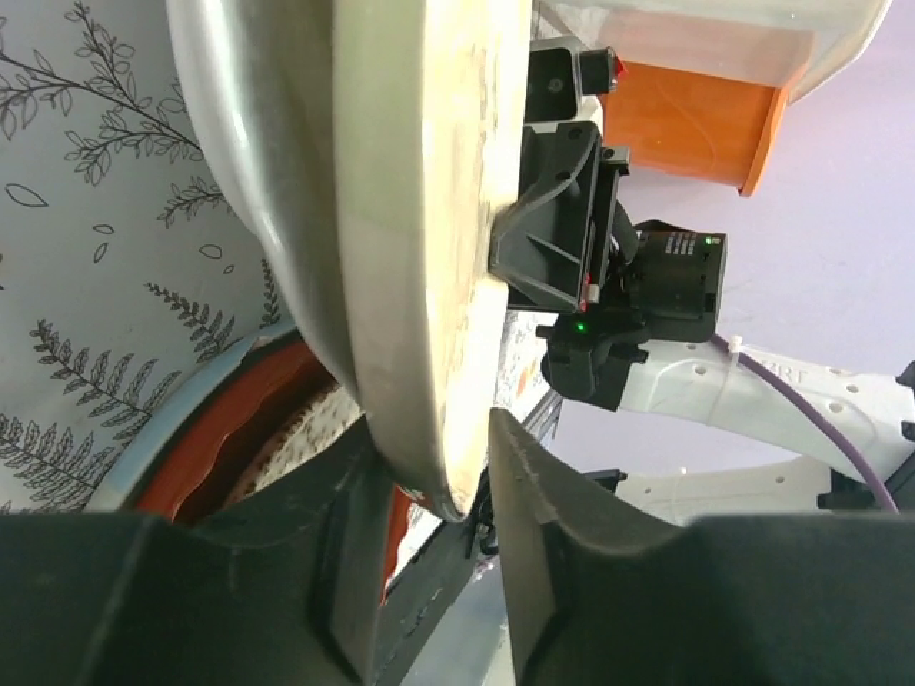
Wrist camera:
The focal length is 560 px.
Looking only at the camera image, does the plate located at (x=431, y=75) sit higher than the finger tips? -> Yes.
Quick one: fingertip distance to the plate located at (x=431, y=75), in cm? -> I estimate 9.7 cm.
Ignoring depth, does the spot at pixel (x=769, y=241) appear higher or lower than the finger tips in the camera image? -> The spot at pixel (x=769, y=241) is higher in the camera image.
